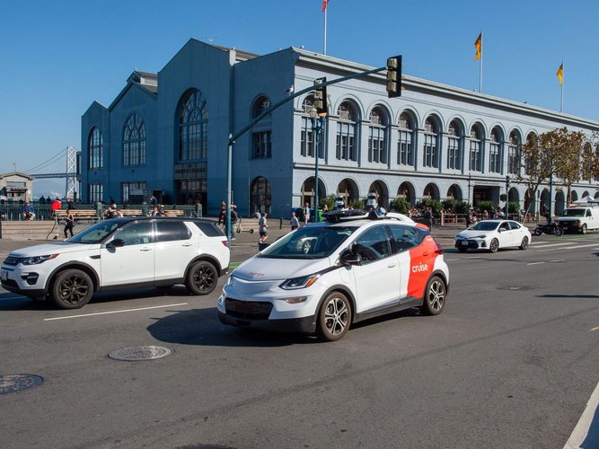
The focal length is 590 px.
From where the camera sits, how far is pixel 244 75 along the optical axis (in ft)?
160

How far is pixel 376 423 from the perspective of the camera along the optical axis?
499cm

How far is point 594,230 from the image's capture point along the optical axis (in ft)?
140

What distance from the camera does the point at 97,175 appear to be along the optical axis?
236 feet

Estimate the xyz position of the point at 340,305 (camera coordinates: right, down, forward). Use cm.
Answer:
(55, 108, 785)

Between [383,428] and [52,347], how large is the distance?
15.5 feet

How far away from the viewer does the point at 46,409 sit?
5301mm

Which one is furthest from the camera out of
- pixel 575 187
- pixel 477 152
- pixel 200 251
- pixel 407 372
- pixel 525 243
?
pixel 575 187

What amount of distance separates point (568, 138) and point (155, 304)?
158ft

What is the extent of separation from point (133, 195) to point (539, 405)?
196 ft

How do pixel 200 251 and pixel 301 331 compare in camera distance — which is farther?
pixel 200 251

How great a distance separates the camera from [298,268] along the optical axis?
770 centimetres

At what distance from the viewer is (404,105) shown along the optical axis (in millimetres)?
51844

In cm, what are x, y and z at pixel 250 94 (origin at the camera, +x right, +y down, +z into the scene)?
(-404, -1062, 4828)

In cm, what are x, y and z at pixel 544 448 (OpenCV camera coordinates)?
(188, 172, 453)

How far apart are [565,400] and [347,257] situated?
3.31 metres

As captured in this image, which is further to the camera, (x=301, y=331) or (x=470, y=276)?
(x=470, y=276)

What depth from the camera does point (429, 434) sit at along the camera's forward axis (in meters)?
4.77

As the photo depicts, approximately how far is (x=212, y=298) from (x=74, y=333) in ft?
11.8

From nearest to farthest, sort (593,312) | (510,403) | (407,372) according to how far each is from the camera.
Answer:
(510,403) < (407,372) < (593,312)

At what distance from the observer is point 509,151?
64938 mm

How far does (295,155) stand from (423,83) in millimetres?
15426

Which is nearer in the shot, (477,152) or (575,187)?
(477,152)
